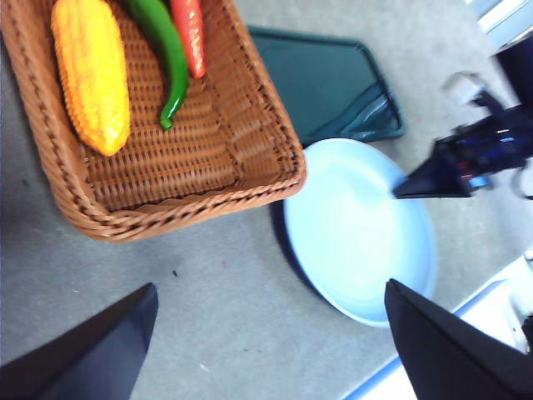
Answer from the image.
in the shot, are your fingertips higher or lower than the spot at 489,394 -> higher
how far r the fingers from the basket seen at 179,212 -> 14.3 cm
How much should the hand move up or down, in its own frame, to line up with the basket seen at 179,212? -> down by 2.4 cm
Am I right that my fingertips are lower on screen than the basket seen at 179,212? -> yes
